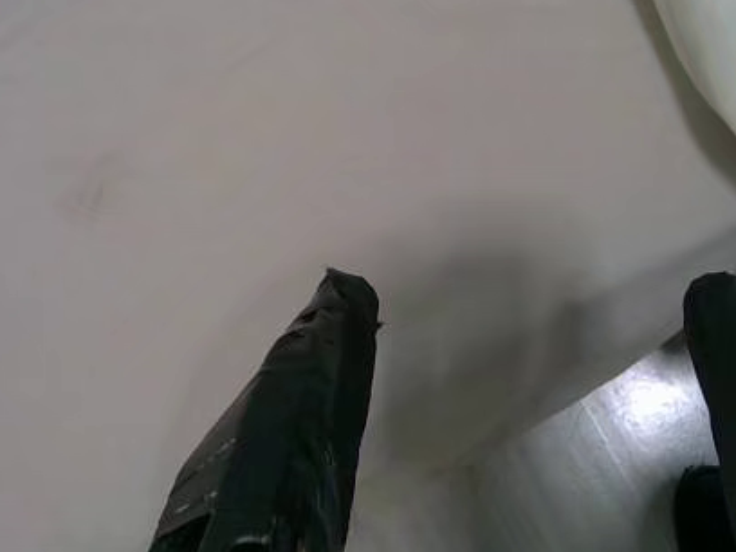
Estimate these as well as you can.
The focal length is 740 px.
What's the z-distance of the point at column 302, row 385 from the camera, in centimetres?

8.1 centimetres

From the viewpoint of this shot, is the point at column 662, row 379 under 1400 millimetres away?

yes

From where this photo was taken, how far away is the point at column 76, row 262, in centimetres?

30.2 centimetres

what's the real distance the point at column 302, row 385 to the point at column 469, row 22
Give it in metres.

0.214 metres

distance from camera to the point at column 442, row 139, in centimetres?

26.2 centimetres

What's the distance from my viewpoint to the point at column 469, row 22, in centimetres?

26.2 centimetres

